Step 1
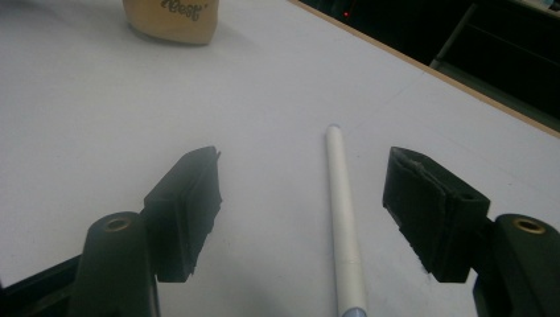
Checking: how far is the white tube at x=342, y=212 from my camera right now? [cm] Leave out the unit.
16.2

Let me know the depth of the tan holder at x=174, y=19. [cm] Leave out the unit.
24.3

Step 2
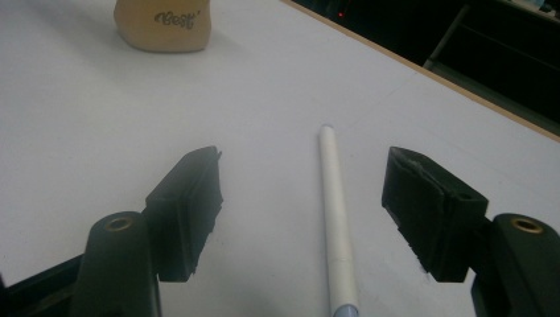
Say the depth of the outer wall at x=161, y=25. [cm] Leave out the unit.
24.4

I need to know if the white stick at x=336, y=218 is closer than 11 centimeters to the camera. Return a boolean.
False

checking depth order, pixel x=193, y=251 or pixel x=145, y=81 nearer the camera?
pixel x=193, y=251

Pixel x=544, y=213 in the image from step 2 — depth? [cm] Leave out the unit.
23.6

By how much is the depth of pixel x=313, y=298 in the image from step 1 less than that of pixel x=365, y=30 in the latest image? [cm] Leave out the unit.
163.0

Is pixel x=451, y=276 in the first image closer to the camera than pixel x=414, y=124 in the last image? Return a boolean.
True

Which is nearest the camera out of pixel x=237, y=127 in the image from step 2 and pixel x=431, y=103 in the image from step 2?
pixel x=237, y=127 in the image from step 2

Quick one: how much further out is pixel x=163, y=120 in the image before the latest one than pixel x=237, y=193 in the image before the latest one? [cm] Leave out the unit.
2.9

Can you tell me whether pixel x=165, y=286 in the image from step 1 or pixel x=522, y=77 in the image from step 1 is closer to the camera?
pixel x=165, y=286 in the image from step 1

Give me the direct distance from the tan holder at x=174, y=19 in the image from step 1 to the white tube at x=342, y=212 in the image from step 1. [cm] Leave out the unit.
21.1

